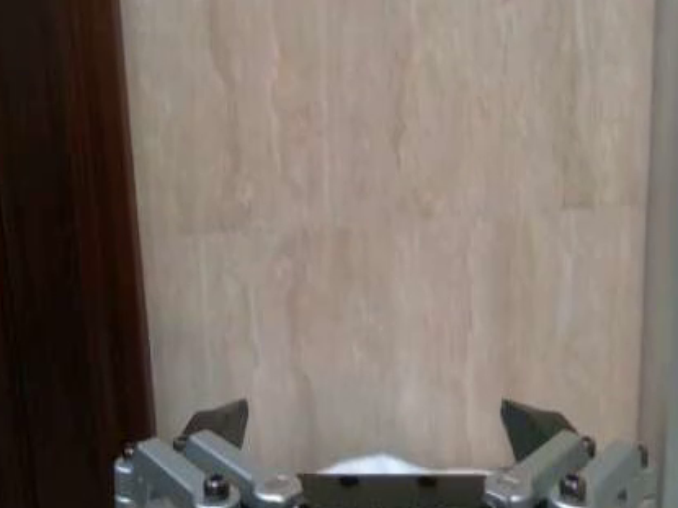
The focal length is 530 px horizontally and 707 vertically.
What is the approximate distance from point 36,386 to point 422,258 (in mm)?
480

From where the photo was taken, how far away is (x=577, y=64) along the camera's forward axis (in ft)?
1.671

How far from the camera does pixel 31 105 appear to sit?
59.7 centimetres

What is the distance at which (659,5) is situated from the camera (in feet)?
1.635

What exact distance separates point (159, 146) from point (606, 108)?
0.439 meters

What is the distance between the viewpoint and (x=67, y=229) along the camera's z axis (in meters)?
0.618

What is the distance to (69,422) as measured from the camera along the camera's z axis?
0.655 m

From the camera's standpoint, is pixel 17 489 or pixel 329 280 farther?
pixel 17 489

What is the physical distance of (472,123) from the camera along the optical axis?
20.22 inches

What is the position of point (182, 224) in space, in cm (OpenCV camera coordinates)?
(-15.2, -2.2, 51.9)

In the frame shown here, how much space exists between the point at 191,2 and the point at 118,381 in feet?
0.919

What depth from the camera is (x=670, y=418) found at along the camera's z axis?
20.13 inches

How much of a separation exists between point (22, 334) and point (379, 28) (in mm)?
497

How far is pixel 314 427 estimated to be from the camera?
21.69 inches

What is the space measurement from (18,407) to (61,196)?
0.677 ft

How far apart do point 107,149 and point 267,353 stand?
0.689 ft

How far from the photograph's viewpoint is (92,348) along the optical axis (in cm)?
51.9

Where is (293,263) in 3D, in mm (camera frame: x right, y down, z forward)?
(-45, 6, 527)

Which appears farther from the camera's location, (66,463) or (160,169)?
(66,463)

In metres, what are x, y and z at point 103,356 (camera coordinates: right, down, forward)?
(-0.226, 0.074, 0.515)

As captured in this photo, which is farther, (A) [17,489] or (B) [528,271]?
(A) [17,489]
